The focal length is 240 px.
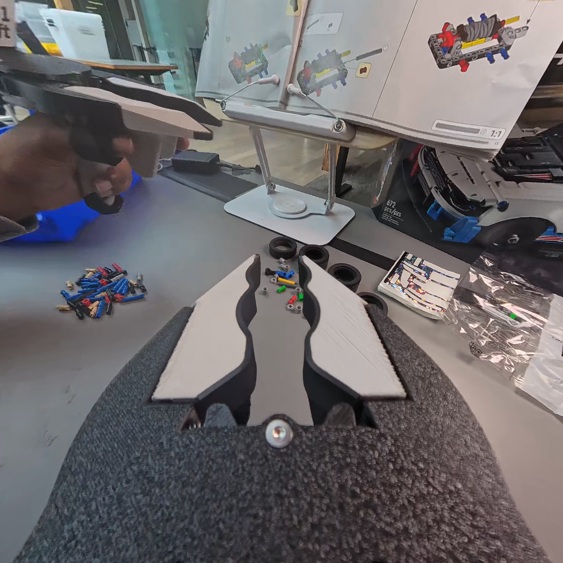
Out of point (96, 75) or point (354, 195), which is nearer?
point (96, 75)

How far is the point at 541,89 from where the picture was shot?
24.6 cm

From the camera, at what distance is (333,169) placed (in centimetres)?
37.7

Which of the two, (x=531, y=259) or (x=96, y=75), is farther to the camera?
(x=531, y=259)

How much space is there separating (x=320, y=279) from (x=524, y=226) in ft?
1.160

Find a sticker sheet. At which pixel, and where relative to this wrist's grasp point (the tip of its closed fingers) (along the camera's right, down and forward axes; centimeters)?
(419, 283), offset (18.5, 1.7, 16.6)

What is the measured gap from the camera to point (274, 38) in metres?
0.303

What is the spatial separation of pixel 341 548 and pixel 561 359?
335 mm

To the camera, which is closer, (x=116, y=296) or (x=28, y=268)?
(x=116, y=296)

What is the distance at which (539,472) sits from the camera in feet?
0.592

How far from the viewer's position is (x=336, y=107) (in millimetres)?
280

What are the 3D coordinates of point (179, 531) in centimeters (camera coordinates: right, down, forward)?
(-1.7, 4.1, 3.9)

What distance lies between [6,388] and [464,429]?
13.06 inches

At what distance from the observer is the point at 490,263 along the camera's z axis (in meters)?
0.337

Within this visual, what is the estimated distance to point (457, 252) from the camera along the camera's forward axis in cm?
37.4

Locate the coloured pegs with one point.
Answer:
(281, 290)

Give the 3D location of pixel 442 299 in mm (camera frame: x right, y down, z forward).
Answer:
(202, 23, 297)

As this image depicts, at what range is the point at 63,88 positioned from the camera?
0.552 feet

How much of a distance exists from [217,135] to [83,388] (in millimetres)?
4047
